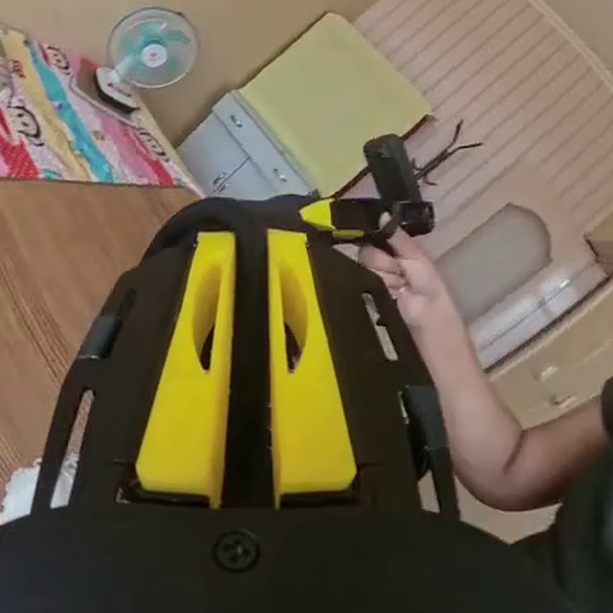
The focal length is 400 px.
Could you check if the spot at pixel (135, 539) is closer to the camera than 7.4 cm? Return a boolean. true
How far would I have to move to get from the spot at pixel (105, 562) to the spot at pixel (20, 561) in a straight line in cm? 1.4 cm
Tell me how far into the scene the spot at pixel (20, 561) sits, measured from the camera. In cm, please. 4.3 cm
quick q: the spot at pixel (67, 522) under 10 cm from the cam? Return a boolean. true
